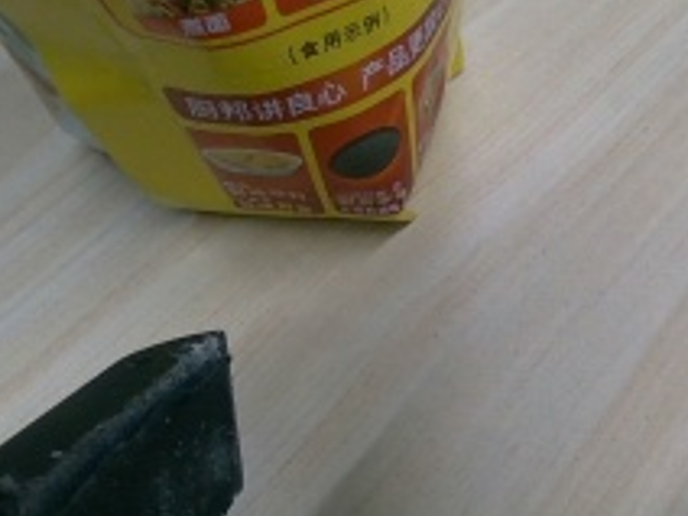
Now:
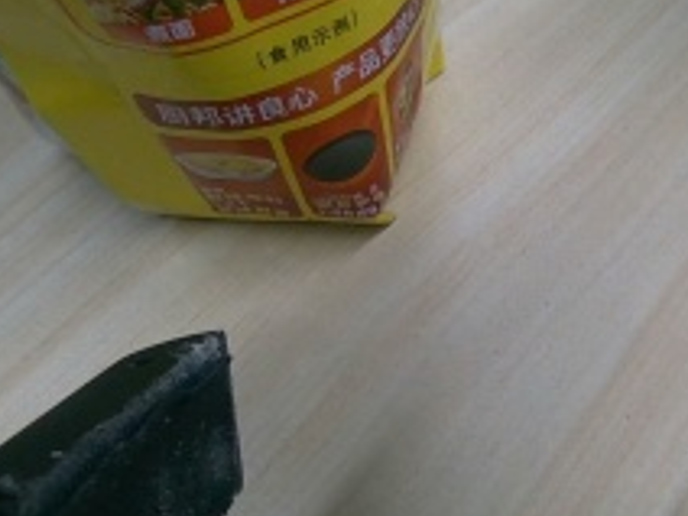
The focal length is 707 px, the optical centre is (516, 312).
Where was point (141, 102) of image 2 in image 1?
[170, 95]
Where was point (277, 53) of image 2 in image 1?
[309, 48]
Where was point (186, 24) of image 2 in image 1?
[221, 17]
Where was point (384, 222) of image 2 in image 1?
[405, 219]
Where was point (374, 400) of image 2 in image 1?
[394, 398]
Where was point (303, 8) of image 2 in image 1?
[336, 3]
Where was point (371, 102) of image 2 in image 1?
[398, 99]
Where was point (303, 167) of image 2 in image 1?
[328, 163]
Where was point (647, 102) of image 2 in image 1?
[666, 104]
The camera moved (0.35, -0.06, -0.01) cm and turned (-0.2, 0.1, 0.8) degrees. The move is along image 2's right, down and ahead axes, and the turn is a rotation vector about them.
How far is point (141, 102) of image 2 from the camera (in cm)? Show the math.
Same point in image 1: (170, 95)
Lens distortion: small
Without the rotation = (170, 95) rotated by (0.2, -0.1, -0.8) degrees = (165, 97)
Parallax in x = 165 − 141 = 24 px
Pixels from centre = 165 − 516 = -351 px
Depth = (focal length × move right − pixels from centre × move ahead) / parallax = (707 × 0.35 − (-351) × (-0.01)) / 24 = (247.45 − 3.51) / 24 = 243.94 / 24 = 10.2 cm
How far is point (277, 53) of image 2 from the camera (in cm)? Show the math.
Same point in image 1: (309, 48)
Lens distortion: small
Without the rotation = (309, 48) rotated by (0.2, -0.1, -0.8) degrees = (304, 48)
Parallax in x = 304 − 277 = 27 px
Pixels from centre = 304 − 516 = -212 px
Depth = (focal length × move right − pixels from centre × move ahead) / parallax = (707 × 0.35 − (-212) × (-0.01)) / 27 = (247.45 − 2.12) / 27 = 245.33 / 27 = 9.1 cm
